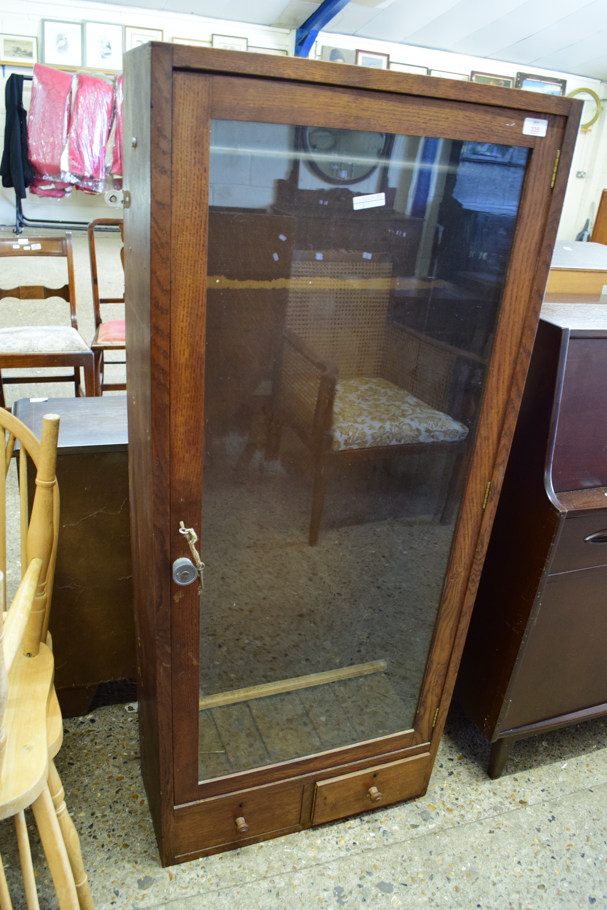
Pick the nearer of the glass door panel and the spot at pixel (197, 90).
the spot at pixel (197, 90)
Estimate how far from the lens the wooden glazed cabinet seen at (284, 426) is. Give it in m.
1.29 m
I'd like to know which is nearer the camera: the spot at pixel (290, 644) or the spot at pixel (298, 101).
the spot at pixel (298, 101)
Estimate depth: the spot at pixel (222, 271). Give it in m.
1.13 m
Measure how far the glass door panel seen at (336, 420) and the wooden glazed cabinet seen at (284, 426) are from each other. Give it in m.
0.09 m
